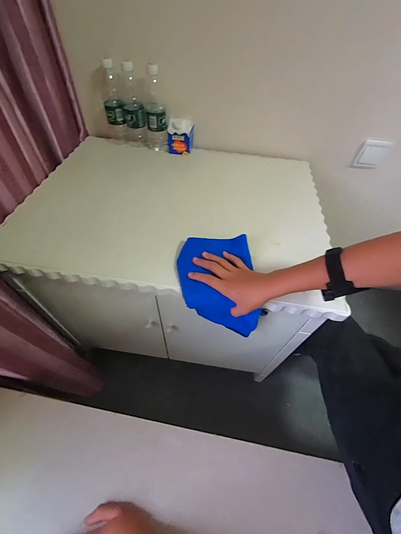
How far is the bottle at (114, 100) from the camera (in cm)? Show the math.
Edges: (106, 58), (118, 141)
Real size ≈ 26.8 cm
Apparent size = √((118 − 106)² + (141 − 58)²) = 84 px
Focal length ≈ 240 px
Distance from the camera = focal length × real size ÷ apparent size = 240 × 26.8 ÷ 84 = 76.6 cm
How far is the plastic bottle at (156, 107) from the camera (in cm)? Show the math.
Edges: (153, 63), (158, 151)
Real size ≈ 27.7 cm
Apparent size = √((158 − 153)² + (151 − 63)²) = 88 px
Distance from the camera = focal length × real size ÷ apparent size = 240 × 27.7 ÷ 88 = 75.5 cm
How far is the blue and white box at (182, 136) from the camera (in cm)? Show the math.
Edges: (180, 117), (180, 155)
Real size ≈ 12.2 cm
Apparent size = 155 − 117 = 38 px
Distance from the camera = focal length × real size ÷ apparent size = 240 × 12.2 ÷ 38 = 77.1 cm
